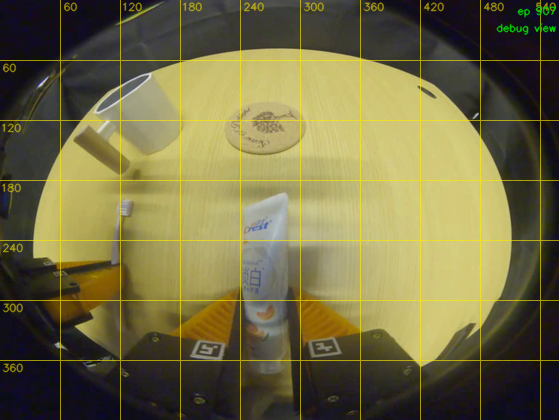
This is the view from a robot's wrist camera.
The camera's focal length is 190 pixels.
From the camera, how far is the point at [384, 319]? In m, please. 0.138m
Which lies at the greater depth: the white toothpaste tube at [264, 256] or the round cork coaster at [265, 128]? the round cork coaster
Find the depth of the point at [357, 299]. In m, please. 0.147m
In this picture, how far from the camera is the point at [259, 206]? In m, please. 0.144m
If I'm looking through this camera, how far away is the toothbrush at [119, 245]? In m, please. 0.158m
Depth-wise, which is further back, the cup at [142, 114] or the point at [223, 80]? the point at [223, 80]
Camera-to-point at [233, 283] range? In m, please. 0.151m
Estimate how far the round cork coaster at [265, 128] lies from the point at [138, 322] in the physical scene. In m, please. 0.306m
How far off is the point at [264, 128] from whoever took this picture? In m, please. 0.206m
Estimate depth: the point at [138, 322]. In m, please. 0.129m
